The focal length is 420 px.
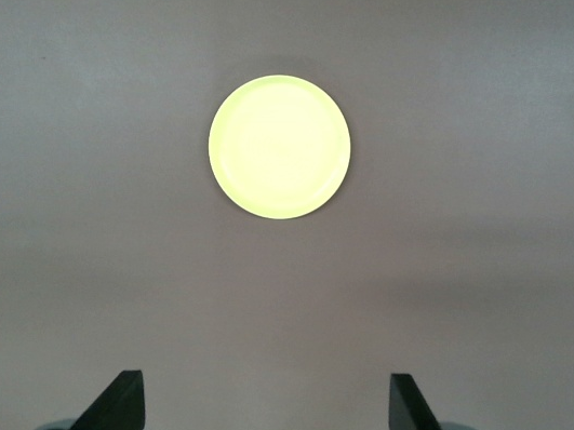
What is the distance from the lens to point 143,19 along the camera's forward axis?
0.543 metres

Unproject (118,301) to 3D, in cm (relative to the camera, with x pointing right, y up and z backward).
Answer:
(-24.8, -12.8, -61.6)

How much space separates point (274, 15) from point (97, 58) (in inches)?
9.23

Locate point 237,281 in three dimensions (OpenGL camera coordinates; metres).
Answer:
(-0.071, -0.096, -0.604)

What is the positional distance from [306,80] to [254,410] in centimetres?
49.4

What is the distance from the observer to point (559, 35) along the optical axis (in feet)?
1.736

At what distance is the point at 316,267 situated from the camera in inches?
23.50

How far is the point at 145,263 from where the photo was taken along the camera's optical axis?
0.603 m

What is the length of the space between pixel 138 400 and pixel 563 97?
61.7cm

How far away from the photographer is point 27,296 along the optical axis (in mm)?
619

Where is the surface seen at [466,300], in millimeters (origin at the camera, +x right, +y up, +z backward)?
(263, -126, -599)

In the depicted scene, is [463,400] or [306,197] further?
[463,400]

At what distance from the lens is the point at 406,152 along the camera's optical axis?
1.849ft

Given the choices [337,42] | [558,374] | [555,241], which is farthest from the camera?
[558,374]

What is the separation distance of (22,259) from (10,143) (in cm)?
16.5

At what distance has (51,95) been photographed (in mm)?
564

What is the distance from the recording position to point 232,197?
1.867ft

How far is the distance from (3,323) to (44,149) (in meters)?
0.274

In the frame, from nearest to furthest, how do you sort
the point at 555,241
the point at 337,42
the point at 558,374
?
1. the point at 337,42
2. the point at 555,241
3. the point at 558,374

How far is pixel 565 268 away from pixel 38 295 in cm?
77.1

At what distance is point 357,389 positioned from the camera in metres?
0.631

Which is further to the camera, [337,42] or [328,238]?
[328,238]

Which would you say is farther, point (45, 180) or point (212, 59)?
point (45, 180)
